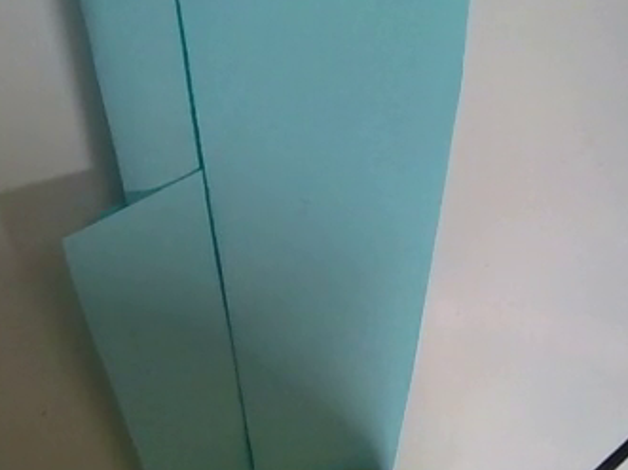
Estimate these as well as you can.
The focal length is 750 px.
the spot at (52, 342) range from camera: 7 cm
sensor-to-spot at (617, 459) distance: 14 cm
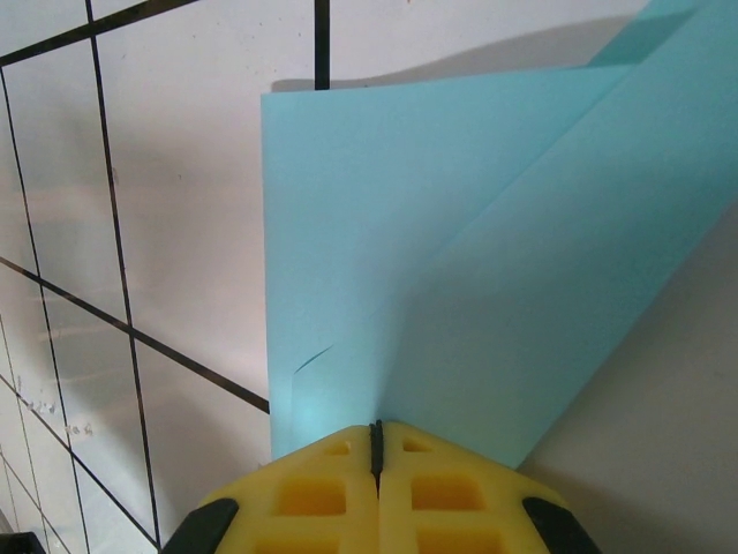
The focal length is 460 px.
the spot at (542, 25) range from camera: 6 cm
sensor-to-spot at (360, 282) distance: 9 cm
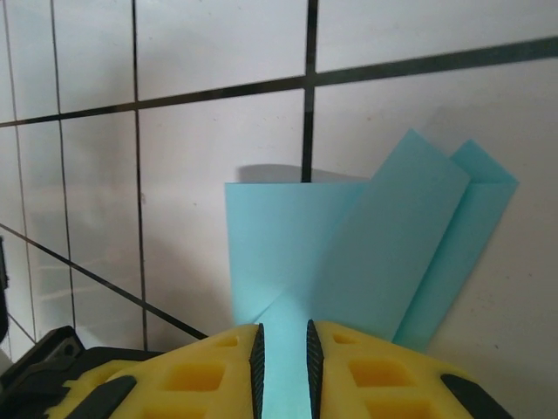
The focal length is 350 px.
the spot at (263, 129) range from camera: 11 cm
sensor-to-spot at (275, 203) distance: 11 cm
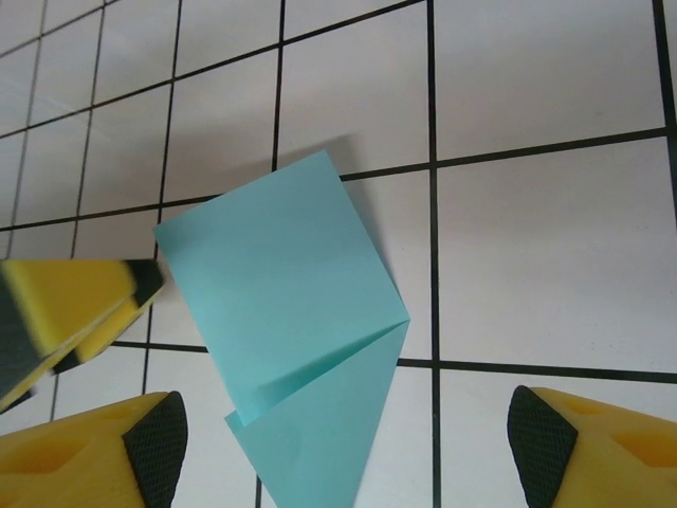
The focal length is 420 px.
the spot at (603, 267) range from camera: 17 cm
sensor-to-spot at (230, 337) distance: 22 cm
